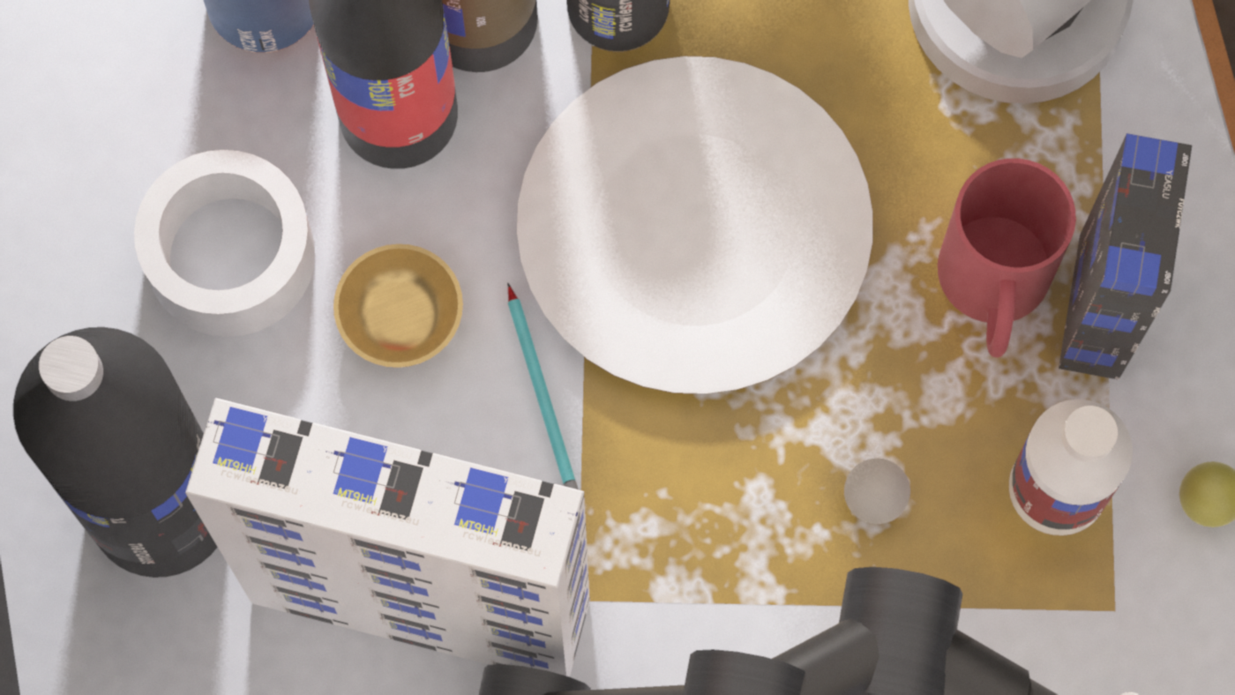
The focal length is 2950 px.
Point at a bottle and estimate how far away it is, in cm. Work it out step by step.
Pixel: (116, 447)
Opposite edges: (56, 492), (193, 413)
Apparent size = √((193 - 56)² + (492 - 413)²) = 158 px
Actual size ≈ 8.5 cm
Distance from the camera = focal length × actual size / apparent size = 2950 × 8.5 / 158 = 158.7 cm
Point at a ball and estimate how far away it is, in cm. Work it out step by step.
Pixel: (1208, 494)
Opposite edges: (1207, 462), (1207, 526)
Apparent size = 526 - 462 = 64 px
Actual size ≈ 3.8 cm
Distance from the camera = focal length × actual size / apparent size = 2950 × 3.8 / 64 = 175.2 cm
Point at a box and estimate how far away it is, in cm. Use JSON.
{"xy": [394, 539], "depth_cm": 150.6}
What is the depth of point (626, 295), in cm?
183.4
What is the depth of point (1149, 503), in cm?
180.0
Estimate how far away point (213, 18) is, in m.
1.860
